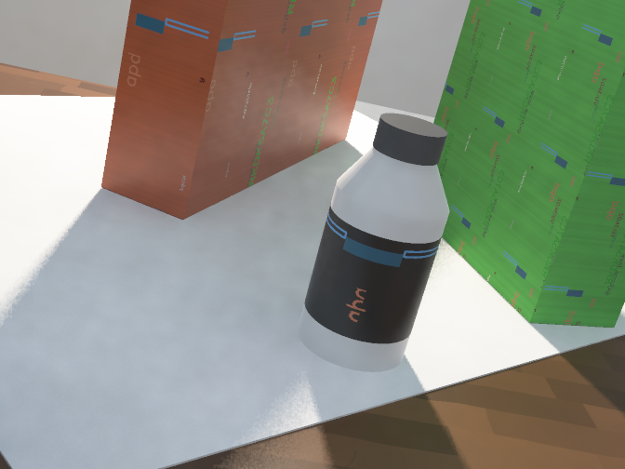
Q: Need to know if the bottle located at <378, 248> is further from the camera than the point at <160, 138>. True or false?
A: false
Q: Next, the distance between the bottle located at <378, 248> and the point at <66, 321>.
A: 0.137 m
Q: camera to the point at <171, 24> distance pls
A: 0.487 m
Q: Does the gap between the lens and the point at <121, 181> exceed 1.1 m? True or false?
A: false
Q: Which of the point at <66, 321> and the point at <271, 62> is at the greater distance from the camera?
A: the point at <271, 62>
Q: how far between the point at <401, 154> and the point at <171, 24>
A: 0.174 m
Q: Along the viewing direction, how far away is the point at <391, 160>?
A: 0.385 m
